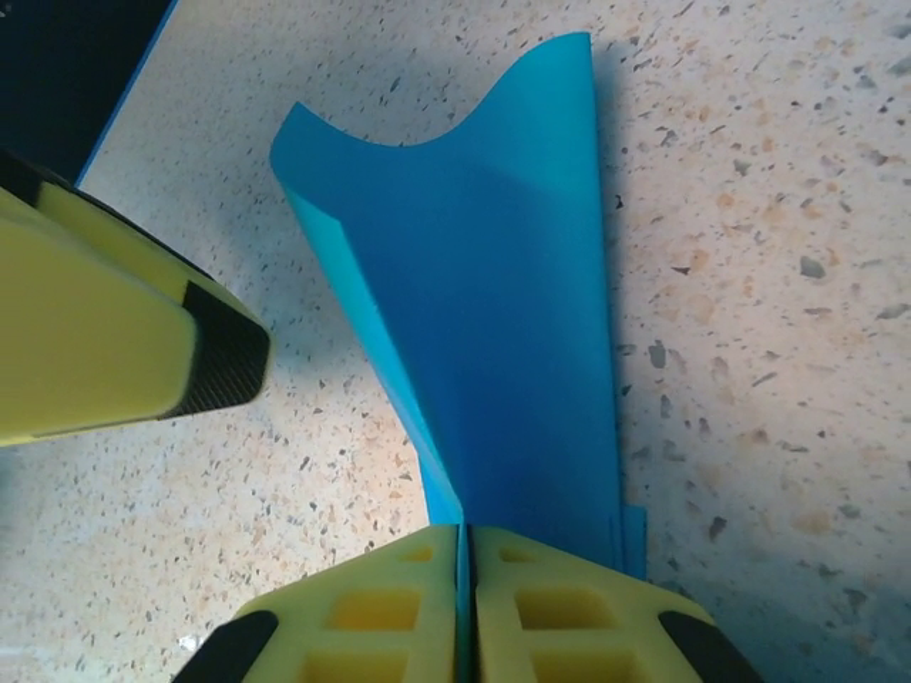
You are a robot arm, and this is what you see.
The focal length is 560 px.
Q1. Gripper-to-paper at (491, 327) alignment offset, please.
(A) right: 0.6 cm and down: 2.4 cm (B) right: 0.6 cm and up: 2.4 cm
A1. B

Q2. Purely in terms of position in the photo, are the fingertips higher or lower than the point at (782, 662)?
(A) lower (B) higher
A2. B

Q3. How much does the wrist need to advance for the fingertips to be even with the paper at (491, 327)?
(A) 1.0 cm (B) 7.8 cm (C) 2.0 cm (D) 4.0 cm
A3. D

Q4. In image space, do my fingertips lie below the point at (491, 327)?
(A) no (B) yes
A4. B

